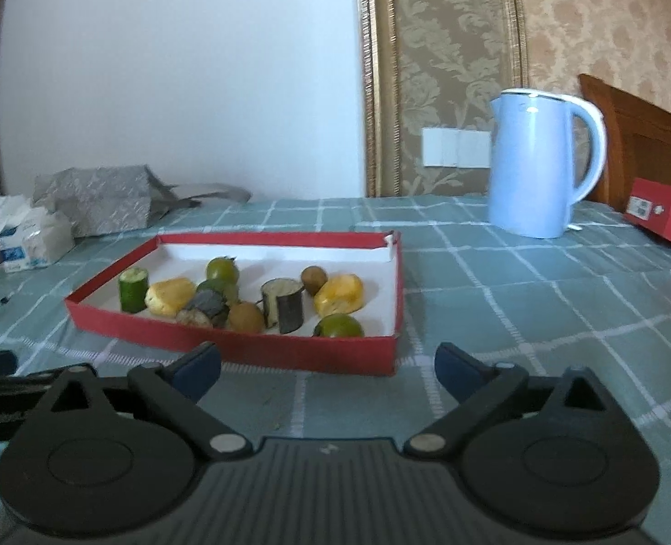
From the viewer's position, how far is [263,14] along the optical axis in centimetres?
64.5

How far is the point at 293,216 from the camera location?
0.581 meters

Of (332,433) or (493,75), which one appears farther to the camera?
(493,75)

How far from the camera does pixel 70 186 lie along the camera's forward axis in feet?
1.617

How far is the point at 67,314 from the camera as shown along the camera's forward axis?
29.7cm

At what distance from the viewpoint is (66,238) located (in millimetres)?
472

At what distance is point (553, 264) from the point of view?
387mm

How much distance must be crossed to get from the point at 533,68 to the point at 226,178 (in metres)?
0.875

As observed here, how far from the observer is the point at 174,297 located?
0.964 feet

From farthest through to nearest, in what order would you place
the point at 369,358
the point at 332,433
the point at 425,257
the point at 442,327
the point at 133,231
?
the point at 133,231, the point at 425,257, the point at 442,327, the point at 369,358, the point at 332,433

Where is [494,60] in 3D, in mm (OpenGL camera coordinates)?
(382, 498, -631)

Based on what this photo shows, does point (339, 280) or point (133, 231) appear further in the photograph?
point (133, 231)

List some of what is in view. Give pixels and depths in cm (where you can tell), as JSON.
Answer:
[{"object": "red box", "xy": [667, 220]}, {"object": "light blue kettle", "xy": [539, 165], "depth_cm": 44.3}, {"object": "red tray", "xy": [228, 343], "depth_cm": 23.3}, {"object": "dark cut cylinder", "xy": [283, 309], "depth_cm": 27.1}]

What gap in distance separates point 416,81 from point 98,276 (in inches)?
27.73

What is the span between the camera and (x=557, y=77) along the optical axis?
26.85 inches

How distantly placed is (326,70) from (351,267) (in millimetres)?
584

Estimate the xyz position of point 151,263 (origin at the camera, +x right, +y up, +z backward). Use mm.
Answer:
(-241, 11, -401)

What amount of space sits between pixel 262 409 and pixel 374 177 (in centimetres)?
62.3
